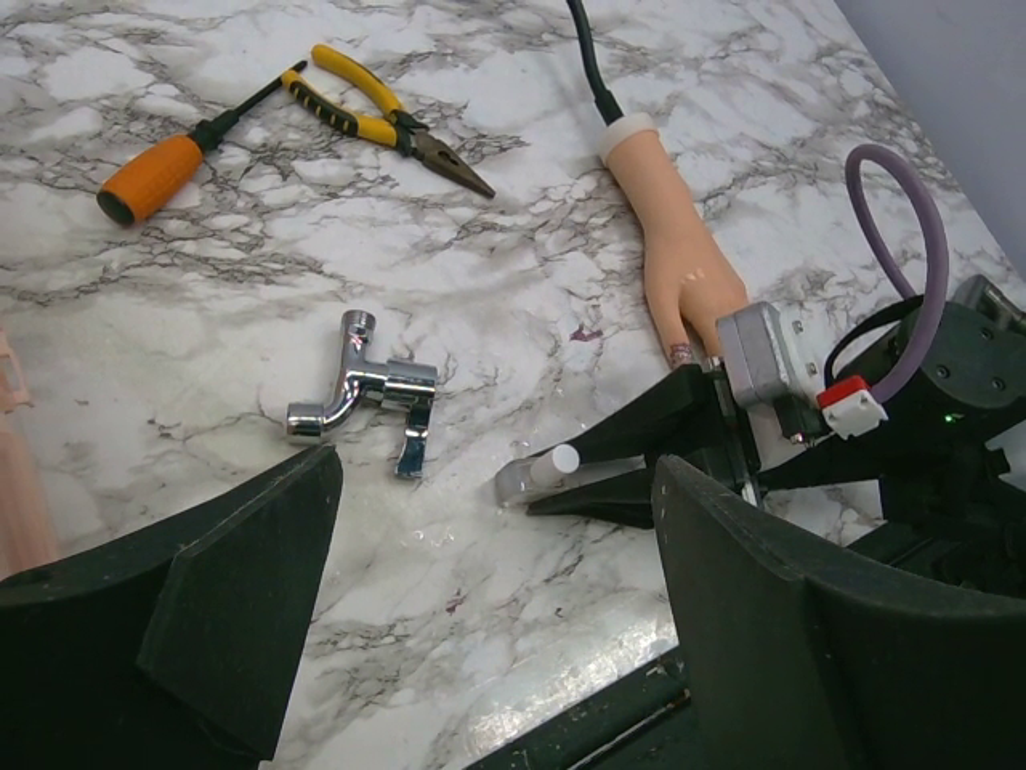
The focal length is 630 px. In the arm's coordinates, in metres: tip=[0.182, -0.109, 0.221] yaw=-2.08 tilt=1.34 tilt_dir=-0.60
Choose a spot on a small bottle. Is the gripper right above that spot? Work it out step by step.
Small bottle: at (525, 480)
Spot straight below the gripper: (366, 592)
Error right in the image ≈ 0.078 m
Error up in the image ≈ 0.060 m
Image right, in the arm's axes = (cos(yaw), sin(yaw)) = (cos(-2.08), sin(-2.08)) = (-0.487, -0.873)
Image up, in the arm's axes = (-sin(yaw), cos(yaw)) = (0.873, -0.487)
Move = error right · image right + error up · image up = 0.078 · (-0.487, -0.873) + 0.060 · (0.873, -0.487) = (0.014, -0.097) m
Goal = tip + move = (0.182, -0.109) + (0.014, -0.097) = (0.196, -0.206) m
Distance to move = √(0.014² + (-0.097)²) = 0.098 m
Lined up (within 0.02 m)? 0.098 ≥ 0.02, so no
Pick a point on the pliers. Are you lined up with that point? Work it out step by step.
Pliers: at (401, 132)
Spot straight below the gripper: (366, 592)
Error right in the image ≈ -0.010 m, ignoring height (the point only appears right of the landing spot because of the viewpoint)
Error up in the image ≈ 0.306 m
Image right, in the arm's axes = (cos(yaw), sin(yaw)) = (cos(-2.08), sin(-2.08)) = (-0.487, -0.873)
Image up, in the arm's axes = (-sin(yaw), cos(yaw)) = (0.873, -0.487)
Move = error right · image right + error up · image up = -0.010 · (-0.487, -0.873) + 0.306 · (0.873, -0.487) = (0.272, -0.140) m
Goal = tip + move = (0.182, -0.109) + (0.272, -0.140) = (0.454, -0.249) m
Distance to move = √(0.272² + (-0.140)²) = 0.306 m
Lined up (within 0.02 m)? 0.306 ≥ 0.02, so no
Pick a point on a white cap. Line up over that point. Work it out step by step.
White cap: at (621, 129)
Spot straight below the gripper: (366, 592)
Error right in the image ≈ 0.152 m
Error up in the image ≈ 0.345 m
Image right, in the arm's axes = (cos(yaw), sin(yaw)) = (cos(-2.08), sin(-2.08)) = (-0.487, -0.873)
Image up, in the arm's axes = (-sin(yaw), cos(yaw)) = (0.873, -0.487)
Move = error right · image right + error up · image up = 0.152 · (-0.487, -0.873) + 0.345 · (0.873, -0.487) = (0.227, -0.301) m
Goal = tip + move = (0.182, -0.109) + (0.227, -0.301) = (0.409, -0.410) m
Distance to move = √(0.227² + (-0.301)²) = 0.377 m
Lined up before moving (within 0.02 m)? 0.377 ≥ 0.02, so no
